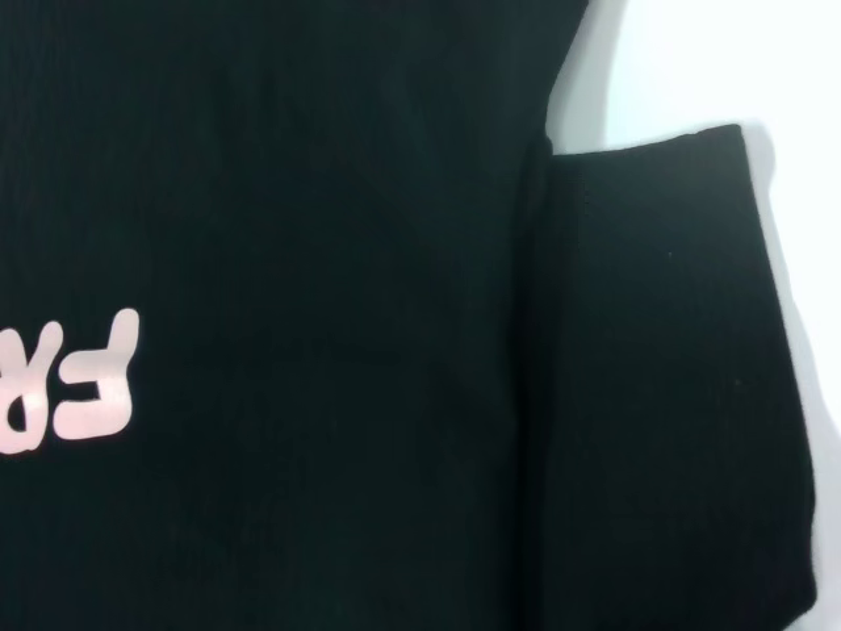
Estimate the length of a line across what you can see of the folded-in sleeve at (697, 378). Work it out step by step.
True size ≈ 6.9 cm
Edge pixels: (526, 378), (795, 378)
Size in pixels = 795 - 526 = 269 px
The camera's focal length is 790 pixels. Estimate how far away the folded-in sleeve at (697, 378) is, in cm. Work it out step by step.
Distance = focal length × true size / size in pixels = 790 × 6.9 / 269 = 20.3 cm
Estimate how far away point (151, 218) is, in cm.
30.4
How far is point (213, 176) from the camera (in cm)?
29.7
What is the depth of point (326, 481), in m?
0.244
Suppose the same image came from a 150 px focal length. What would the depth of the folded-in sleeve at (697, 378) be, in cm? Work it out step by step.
Distance = focal length × true size / size in pixels = 150 × 6.9 / 269 = 3.8 cm
